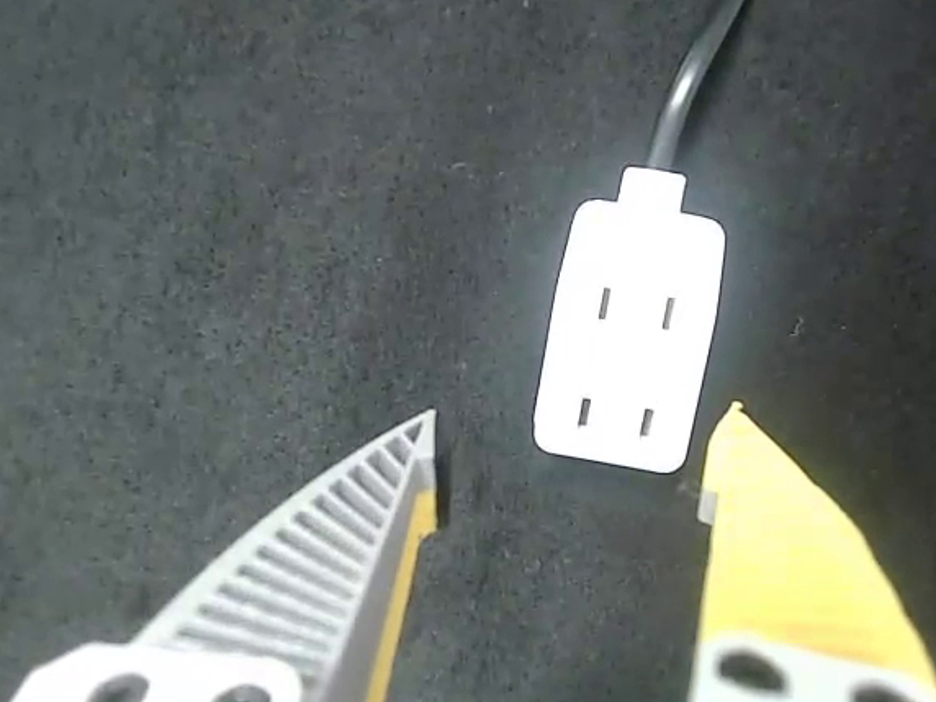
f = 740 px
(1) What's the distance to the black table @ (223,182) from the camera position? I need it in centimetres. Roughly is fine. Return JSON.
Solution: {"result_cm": 15}
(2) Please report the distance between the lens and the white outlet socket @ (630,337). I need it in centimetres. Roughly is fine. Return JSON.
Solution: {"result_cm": 14}
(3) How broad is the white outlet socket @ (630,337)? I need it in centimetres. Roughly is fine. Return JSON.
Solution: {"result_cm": 3}
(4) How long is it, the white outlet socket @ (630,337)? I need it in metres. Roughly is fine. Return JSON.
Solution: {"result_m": 0.06}
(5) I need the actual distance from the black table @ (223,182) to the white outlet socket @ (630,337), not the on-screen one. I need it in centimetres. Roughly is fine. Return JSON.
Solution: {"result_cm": 9}
